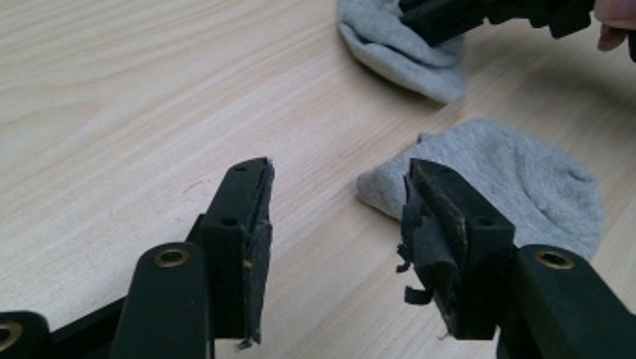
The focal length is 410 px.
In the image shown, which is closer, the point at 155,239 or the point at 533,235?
the point at 155,239

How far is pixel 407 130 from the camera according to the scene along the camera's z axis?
206 millimetres

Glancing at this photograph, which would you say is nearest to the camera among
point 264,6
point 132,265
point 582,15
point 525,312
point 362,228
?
point 525,312

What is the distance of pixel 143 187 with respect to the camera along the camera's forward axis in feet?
0.519

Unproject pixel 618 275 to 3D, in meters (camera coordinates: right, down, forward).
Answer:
(0.133, 0.043, 0.185)

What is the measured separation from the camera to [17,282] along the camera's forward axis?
13.0 centimetres

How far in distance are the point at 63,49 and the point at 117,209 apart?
0.093m

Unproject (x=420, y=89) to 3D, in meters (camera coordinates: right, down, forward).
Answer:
(0.053, -0.047, 0.213)

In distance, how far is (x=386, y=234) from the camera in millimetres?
170

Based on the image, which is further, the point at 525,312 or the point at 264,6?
the point at 264,6

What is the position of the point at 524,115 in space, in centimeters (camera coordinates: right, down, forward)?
(11.6, -3.6, 23.3)

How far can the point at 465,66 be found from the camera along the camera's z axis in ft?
0.806

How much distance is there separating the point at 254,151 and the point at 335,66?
0.245 feet

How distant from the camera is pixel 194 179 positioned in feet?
0.540

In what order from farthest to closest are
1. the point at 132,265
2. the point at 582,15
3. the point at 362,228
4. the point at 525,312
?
the point at 582,15 → the point at 362,228 → the point at 132,265 → the point at 525,312

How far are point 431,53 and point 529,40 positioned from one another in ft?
0.343

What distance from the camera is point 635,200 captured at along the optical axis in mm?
215

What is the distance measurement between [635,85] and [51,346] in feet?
1.127

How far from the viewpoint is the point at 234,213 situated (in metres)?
0.078

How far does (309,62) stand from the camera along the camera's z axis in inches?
8.60

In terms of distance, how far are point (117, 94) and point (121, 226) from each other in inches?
2.63

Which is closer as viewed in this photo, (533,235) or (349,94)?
(533,235)

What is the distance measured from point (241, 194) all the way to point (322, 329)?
0.254 feet
